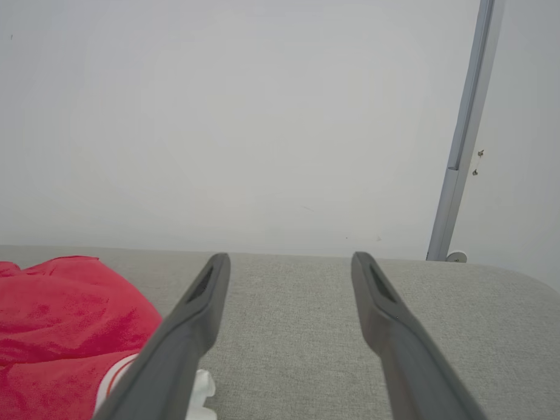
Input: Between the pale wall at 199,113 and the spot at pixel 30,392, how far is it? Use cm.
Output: About 44.9 cm.
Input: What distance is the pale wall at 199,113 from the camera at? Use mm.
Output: It's about 535 mm away.
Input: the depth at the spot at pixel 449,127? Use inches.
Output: 20.5 in.
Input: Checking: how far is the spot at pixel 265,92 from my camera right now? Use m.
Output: It's 0.515 m away.
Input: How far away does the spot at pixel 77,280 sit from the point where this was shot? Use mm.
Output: I'd say 357 mm.
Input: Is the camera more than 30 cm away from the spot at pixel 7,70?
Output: yes
